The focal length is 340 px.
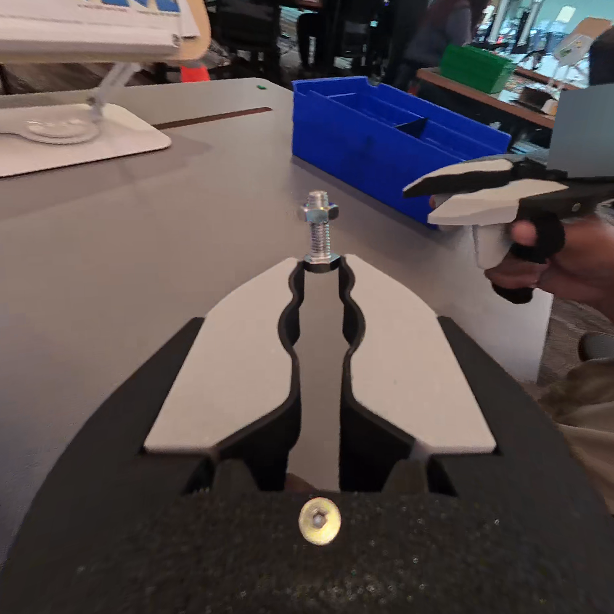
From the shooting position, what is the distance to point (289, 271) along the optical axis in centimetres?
11.5

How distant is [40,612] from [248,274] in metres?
0.291

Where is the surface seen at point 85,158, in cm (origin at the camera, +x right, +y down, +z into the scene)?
(-25.9, -17.7, 40.3)

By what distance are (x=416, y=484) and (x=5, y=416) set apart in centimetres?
24.7

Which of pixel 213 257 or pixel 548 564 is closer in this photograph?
pixel 548 564

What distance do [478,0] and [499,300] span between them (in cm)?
202.3

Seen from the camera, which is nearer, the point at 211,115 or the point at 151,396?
the point at 151,396

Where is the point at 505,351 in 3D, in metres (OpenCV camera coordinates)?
(0.193, 0.041, 0.320)

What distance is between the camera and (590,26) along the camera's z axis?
1.682 m

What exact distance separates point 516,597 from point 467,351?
0.160 feet

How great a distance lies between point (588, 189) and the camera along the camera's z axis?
208mm

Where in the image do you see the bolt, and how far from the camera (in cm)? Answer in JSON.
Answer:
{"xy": [318, 231], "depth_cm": 12.7}

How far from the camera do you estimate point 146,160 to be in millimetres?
436

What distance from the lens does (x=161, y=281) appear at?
301 mm

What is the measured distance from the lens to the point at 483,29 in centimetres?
277.7

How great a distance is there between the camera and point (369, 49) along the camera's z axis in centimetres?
362.7

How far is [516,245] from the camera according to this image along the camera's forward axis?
0.796 ft

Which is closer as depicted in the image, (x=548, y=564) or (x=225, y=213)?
(x=548, y=564)
